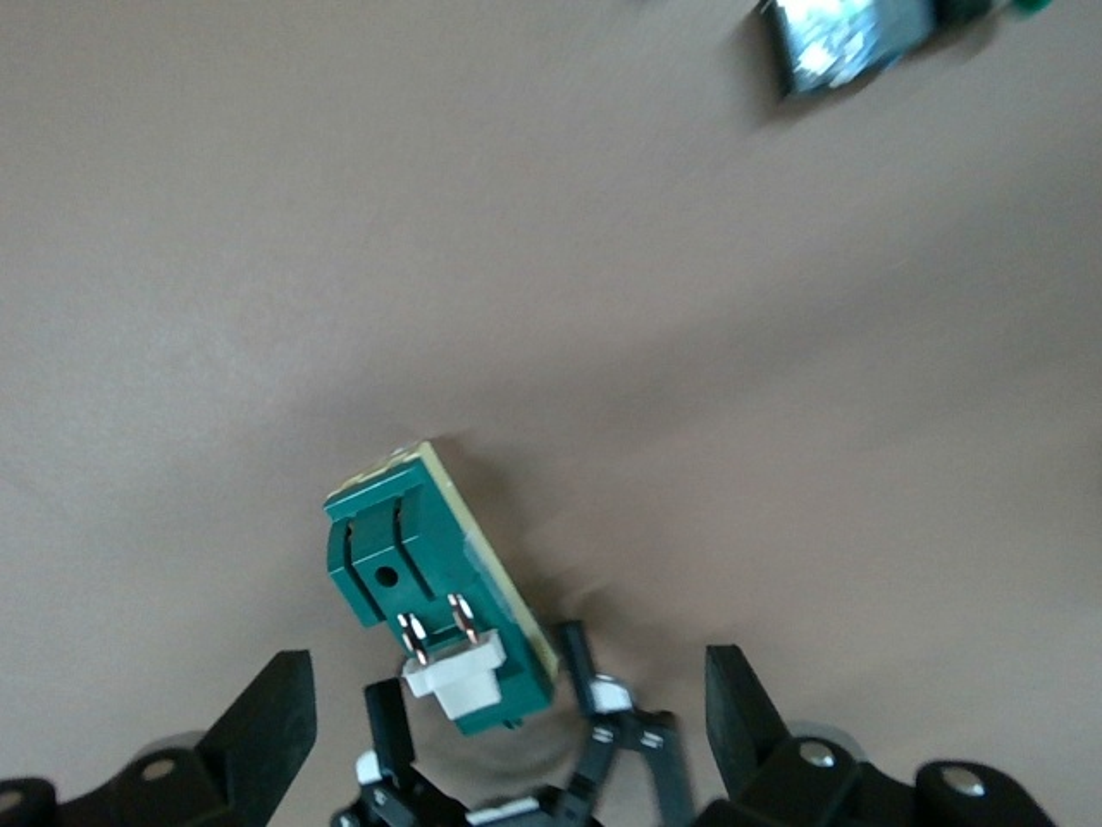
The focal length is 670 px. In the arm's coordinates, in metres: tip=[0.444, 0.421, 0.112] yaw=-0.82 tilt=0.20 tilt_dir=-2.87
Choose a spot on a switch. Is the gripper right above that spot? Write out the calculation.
Switch: pixel (414, 562)
Going straight down, the gripper lands at: (552, 479)
Error right in the picture ~ -0.047 m
Error up in the picture ~ -0.015 m
Picture right, in the arm's axes = (cos(yaw), sin(yaw)) = (cos(-0.82), sin(-0.82)) = (0.682, -0.731)
Picture up, in the arm's axes = (-sin(yaw), cos(yaw)) = (0.731, 0.682)
Move = error right * picture right + error up * picture up = -0.047 * (0.682, -0.731) + (-0.015) * (0.731, 0.682) = (-0.043, 0.024) m
New position = tip + move = (0.444, 0.421) + (-0.043, 0.024) = (0.401, 0.445) m
Length of the move = sqrt((-0.043)**2 + 0.024**2) = 0.049 m
Lined up (within 0.02 m)? 0.049 >= 0.02, so no
